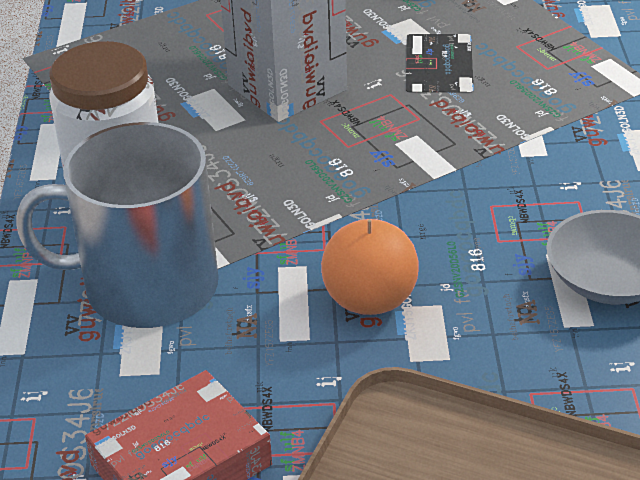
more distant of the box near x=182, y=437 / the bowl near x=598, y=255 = the bowl
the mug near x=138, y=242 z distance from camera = 0.856 metres
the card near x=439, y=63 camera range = 1.131 metres
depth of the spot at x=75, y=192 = 0.852 metres
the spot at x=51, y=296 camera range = 0.932 metres
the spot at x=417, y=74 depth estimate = 1.119 metres
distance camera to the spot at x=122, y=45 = 0.941 metres
